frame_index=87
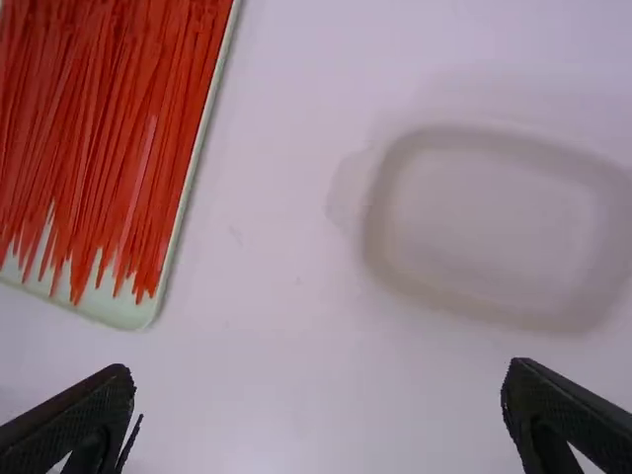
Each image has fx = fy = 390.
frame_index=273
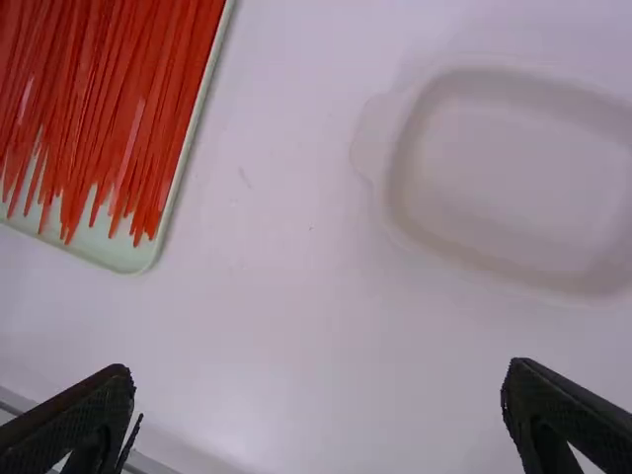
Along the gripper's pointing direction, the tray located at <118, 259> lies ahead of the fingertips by 240 mm.
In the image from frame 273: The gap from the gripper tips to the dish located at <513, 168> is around 257 mm.
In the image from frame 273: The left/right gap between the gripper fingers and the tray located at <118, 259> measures 184 mm left.
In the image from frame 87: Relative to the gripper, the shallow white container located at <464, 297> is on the right.
